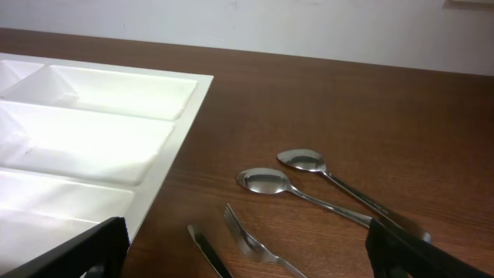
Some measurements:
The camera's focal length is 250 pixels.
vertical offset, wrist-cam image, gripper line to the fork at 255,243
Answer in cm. Down 12cm
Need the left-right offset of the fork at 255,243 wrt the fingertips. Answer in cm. Right 1cm
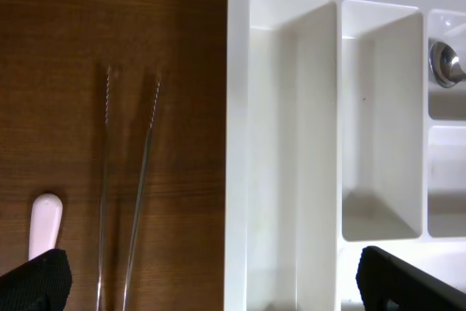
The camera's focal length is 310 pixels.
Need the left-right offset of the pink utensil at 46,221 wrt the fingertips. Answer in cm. Left 13cm
